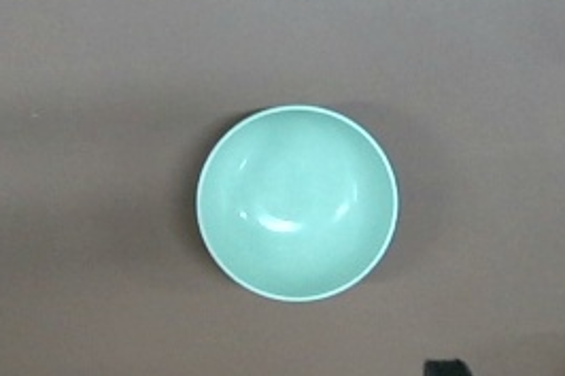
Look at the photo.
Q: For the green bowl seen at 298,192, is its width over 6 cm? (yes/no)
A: Yes.
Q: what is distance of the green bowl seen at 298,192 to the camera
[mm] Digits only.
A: 604
